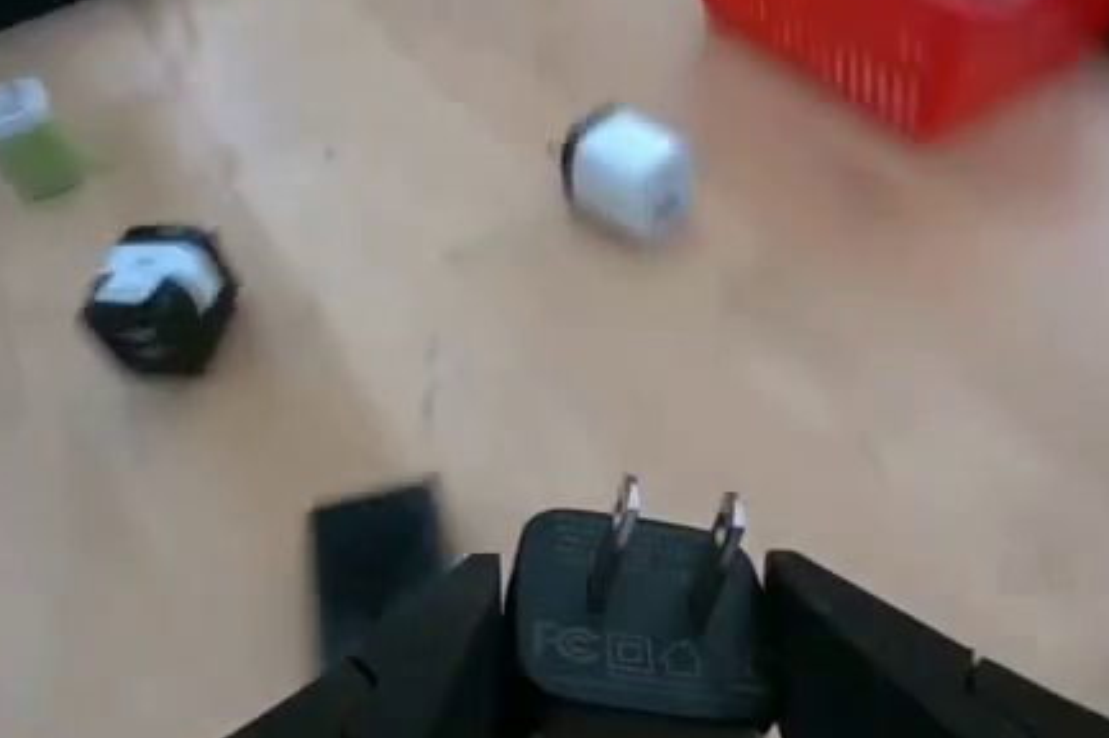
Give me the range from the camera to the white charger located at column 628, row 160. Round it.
~26 centimetres
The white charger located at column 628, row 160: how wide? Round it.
~4 centimetres
